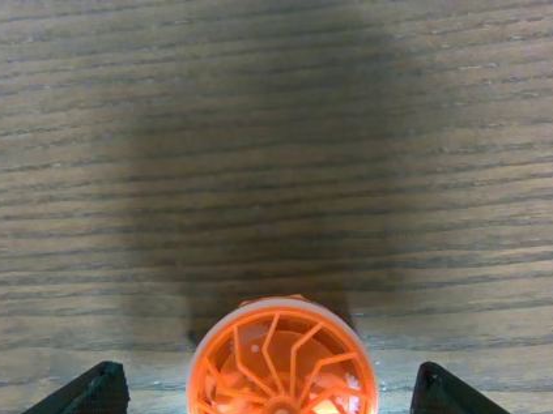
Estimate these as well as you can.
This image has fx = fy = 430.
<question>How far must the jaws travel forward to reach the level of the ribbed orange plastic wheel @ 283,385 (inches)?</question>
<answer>About 0.4 in along the axis.</answer>
